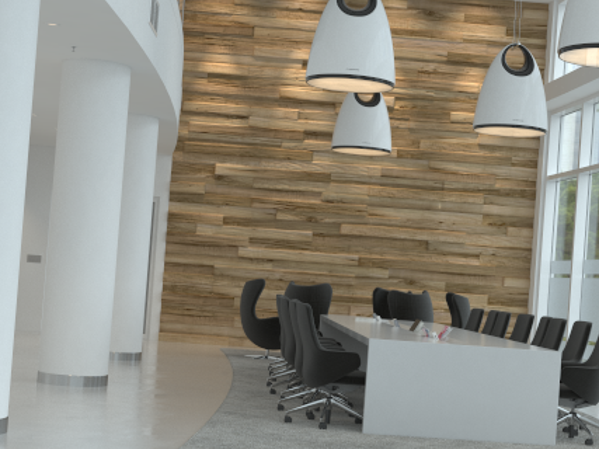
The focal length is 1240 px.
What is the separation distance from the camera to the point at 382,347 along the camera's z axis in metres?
9.50

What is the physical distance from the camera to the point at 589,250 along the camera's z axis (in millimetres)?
18751

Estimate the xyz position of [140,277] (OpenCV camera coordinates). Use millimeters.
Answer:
(-1997, 668, 15758)

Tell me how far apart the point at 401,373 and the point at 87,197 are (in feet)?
12.8

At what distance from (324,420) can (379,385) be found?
660mm

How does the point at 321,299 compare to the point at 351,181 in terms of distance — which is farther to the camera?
the point at 351,181

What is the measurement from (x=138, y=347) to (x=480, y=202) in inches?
292

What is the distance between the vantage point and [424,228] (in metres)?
20.9

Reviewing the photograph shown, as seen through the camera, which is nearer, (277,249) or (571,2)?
(571,2)

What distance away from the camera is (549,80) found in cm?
2073

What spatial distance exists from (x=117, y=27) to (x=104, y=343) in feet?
10.7

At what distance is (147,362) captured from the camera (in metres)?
15.5

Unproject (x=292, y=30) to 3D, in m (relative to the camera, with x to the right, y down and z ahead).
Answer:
(-0.11, -3.26, 21.01)

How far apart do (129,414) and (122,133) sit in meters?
3.34

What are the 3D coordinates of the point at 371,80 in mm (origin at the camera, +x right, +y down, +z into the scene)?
(681, -1360, 11817)

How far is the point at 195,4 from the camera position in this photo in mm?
21003

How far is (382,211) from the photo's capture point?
20.9 metres

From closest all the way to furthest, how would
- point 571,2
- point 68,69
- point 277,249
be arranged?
point 571,2
point 68,69
point 277,249

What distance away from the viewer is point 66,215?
1185 cm

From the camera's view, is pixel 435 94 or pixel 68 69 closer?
pixel 68 69

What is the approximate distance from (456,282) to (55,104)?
322 inches

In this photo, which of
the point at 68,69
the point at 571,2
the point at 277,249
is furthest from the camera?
the point at 277,249

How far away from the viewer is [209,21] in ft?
69.0
